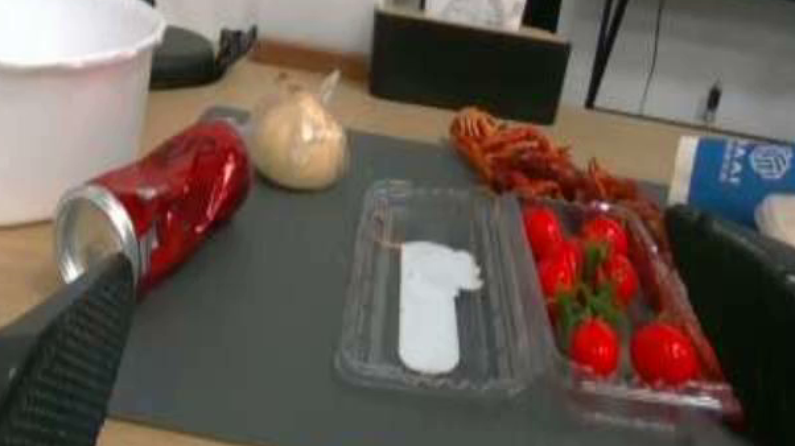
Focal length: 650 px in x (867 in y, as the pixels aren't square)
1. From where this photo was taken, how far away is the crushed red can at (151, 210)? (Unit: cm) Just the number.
35.7
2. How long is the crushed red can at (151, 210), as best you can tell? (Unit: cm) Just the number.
13.8
